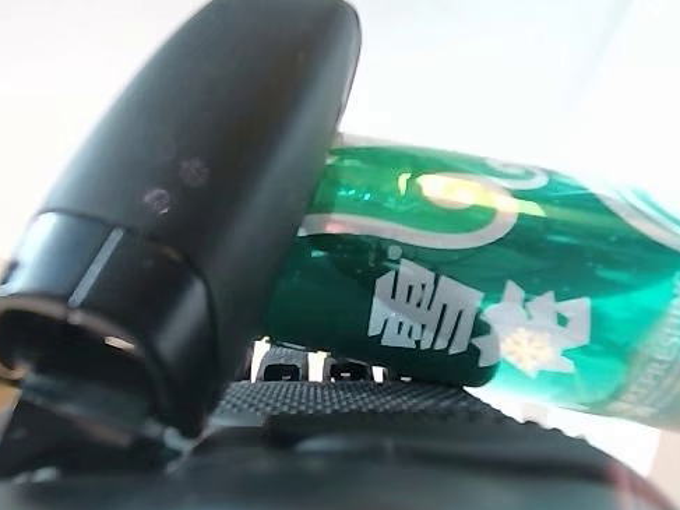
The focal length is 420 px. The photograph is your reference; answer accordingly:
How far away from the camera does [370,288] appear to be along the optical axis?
9.0 centimetres

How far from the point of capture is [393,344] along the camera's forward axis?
9.5 cm

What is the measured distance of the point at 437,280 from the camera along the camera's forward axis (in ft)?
0.301

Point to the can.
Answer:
[534, 319]

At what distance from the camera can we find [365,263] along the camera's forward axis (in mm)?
89

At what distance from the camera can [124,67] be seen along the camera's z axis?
300 mm
